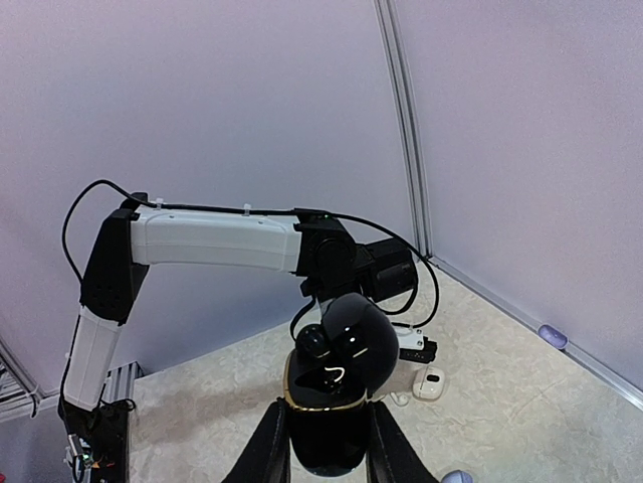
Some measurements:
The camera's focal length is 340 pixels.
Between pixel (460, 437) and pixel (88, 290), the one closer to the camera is pixel (88, 290).
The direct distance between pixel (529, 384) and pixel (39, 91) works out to 92 cm.
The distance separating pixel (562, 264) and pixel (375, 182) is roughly 41 cm.
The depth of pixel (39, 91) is 41 cm.
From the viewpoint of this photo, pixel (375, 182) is 72 cm away.
